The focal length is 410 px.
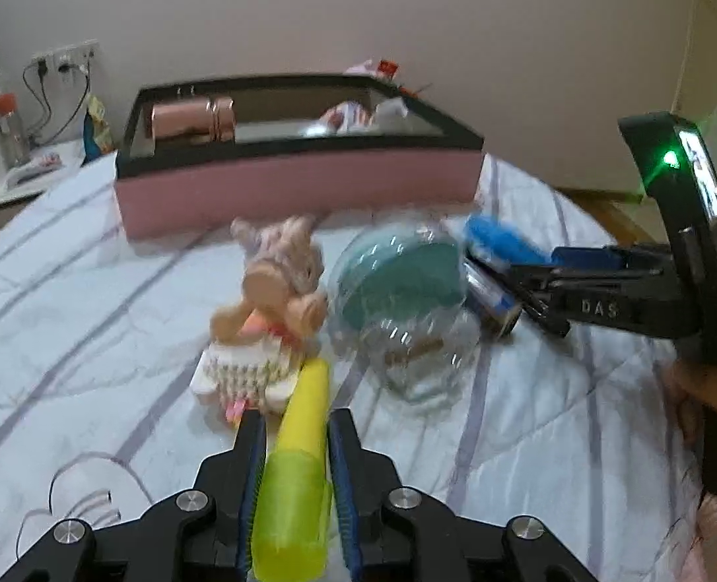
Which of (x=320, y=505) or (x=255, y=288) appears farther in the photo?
(x=255, y=288)

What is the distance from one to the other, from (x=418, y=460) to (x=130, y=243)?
21.8 centimetres

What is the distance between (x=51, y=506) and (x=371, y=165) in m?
0.275

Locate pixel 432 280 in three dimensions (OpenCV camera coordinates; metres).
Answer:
(0.036, -0.005, 0.196)

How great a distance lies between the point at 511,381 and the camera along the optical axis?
0.621 feet

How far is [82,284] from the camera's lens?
19.8 cm

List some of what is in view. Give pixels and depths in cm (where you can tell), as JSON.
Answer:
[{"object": "pink box", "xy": [300, 189], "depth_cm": 27.3}, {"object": "yellow highlighter", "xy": [298, 477], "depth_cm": 8.5}, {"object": "bed", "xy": [50, 304], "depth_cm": 18.2}, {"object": "clear plastic container", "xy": [399, 304]}, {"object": "small plush toy", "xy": [280, 278], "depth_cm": 15.1}]

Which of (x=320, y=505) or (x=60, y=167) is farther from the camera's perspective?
(x=60, y=167)

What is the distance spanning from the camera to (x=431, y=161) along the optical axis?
0.981 ft

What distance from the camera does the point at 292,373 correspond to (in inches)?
6.06

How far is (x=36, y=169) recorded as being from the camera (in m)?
0.854

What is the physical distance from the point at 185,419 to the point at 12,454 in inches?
3.21

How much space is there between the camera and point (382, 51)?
1.357 meters

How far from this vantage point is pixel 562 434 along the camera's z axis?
0.167 m

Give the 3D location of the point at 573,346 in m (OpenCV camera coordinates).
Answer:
(0.128, 0.030, 0.215)

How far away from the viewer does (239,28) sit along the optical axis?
43.60 inches

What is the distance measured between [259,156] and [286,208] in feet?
0.147

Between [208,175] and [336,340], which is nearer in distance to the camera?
[336,340]
